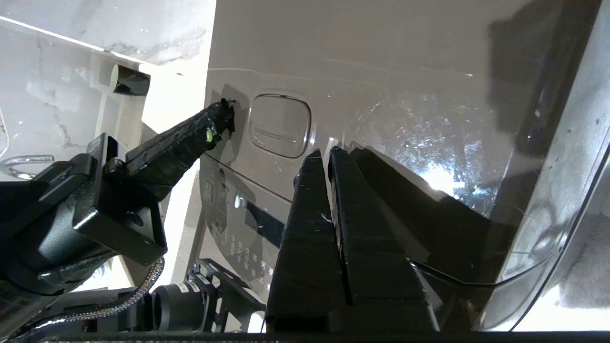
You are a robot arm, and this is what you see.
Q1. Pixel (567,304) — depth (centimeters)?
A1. 22 centimeters

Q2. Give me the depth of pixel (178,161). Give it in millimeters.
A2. 219 millimeters

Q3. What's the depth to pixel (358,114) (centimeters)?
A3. 16 centimeters

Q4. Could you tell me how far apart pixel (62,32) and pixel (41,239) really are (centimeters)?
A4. 47 centimeters

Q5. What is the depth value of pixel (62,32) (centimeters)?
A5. 49 centimeters

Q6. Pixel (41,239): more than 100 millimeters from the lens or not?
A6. yes

